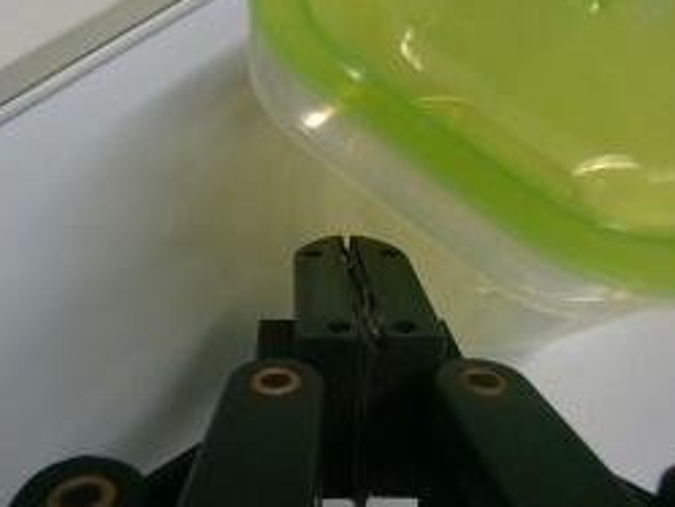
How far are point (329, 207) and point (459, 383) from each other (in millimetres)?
63

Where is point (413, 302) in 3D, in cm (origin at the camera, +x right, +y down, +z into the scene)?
(1.1, 0.7, 8.7)

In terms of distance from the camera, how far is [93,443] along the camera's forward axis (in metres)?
0.101

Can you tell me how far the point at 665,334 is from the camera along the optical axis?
0.138 meters

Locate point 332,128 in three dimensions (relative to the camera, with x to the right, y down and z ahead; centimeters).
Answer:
(-0.2, -2.8, 13.1)

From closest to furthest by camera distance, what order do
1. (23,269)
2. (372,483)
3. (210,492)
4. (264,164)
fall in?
(210,492) < (372,483) < (23,269) < (264,164)

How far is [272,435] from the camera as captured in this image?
0.202ft

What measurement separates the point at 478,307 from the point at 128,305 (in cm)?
7.1

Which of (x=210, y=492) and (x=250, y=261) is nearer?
(x=210, y=492)

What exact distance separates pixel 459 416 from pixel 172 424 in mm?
61

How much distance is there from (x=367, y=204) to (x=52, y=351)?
72 mm

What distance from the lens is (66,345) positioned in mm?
109

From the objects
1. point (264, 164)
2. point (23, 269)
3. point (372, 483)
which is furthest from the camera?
point (264, 164)

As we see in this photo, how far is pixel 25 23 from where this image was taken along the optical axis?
0.431 feet

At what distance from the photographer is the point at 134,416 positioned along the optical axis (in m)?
0.105

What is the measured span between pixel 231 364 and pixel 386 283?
4.0 cm

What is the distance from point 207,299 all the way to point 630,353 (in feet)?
0.304

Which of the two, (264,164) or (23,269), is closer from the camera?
(23,269)

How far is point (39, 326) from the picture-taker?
0.110 m

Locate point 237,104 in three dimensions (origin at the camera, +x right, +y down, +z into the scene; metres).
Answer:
(-0.026, -0.038, 0.149)

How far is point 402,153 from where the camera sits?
125mm

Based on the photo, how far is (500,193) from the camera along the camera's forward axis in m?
0.122

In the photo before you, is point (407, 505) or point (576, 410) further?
point (576, 410)
